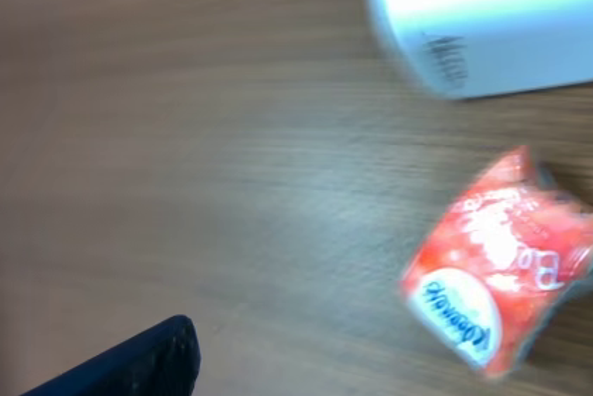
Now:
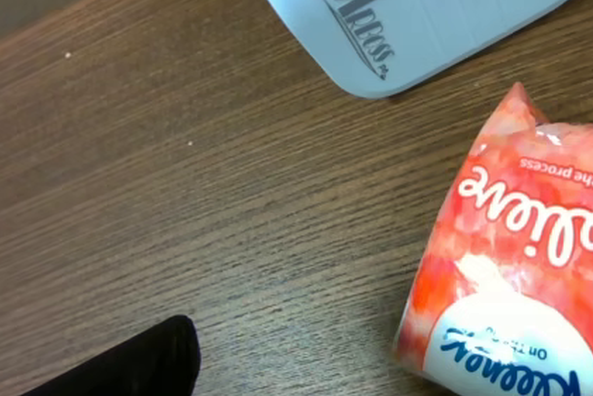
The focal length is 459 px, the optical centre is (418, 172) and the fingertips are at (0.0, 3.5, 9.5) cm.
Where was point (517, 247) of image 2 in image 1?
[481, 251]
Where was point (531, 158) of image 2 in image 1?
[509, 202]
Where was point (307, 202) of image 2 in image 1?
[383, 147]
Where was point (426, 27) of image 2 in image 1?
[496, 69]
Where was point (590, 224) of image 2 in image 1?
[526, 254]
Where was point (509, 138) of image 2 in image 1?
[502, 183]
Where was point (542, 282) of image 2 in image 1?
[488, 276]
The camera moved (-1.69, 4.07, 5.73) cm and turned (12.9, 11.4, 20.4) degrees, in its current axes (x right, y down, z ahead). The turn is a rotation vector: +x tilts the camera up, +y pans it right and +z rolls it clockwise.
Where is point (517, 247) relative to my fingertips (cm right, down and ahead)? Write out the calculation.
Same point in image 1: (481, 251)
Lens distortion: small
Corrected for the turn = (481, 251) rotated by (-12.9, -11.4, -20.4) degrees = (435, 347)
Shift in y = 347 - 247 = 100 px
Pixels from centre = 347 - 172 = 175 px
Depth = (focal length · move down - pixels from centre · move ahead) / shift = (459 · 4.07 - 175 · 5.73) / 100 = (1868.13 - 1002.75) / 100 = 865.38 / 100 = 8.7 cm
Right of the camera = (x - centre x) · depth / focal length = (517 - 418) · 8.7 / 459 = 1.9 cm
Down from the camera = (y - centre y) · depth / focal length = (247 - 172) · 8.7 / 459 = 1.4 cm
From the fingertips = (right, down, depth) - fingertips = (1.9, 1.4, 8.7) - (0.0, 3.5, 9.5) = (1.9, -2.1, -0.8) cm
Between the fingers? no
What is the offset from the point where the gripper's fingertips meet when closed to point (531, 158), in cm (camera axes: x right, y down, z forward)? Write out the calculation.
Same point in image 1: (509, 202)
Lens distortion: small
Corrected for the turn = (509, 202) rotated by (-12.9, -11.4, -20.4) degrees = (443, 287)
Shift in y = 287 - 158 = 129 px
Pixels from centre = 287 - 172 = 115 px
Depth = (focal length · move down - pixels from centre · move ahead) / shift = (459 · 4.07 - 115 · 5.73) / 129 = (1868.13 - 658.95) / 129 = 1209.18 / 129 = 9.4 cm
Right of the camera = (x - centre x) · depth / focal length = (531 - 418) · 9.4 / 459 = 2.3 cm
Down from the camera = (y - centre y) · depth / focal length = (158 - 172) · 9.4 / 459 = -0.3 cm
From the fingertips = (right, down, depth) - fingertips = (2.3, -0.3, 9.4) - (0.0, 3.5, 9.5) = (2.3, -3.8, -0.1) cm
Between the fingers? no
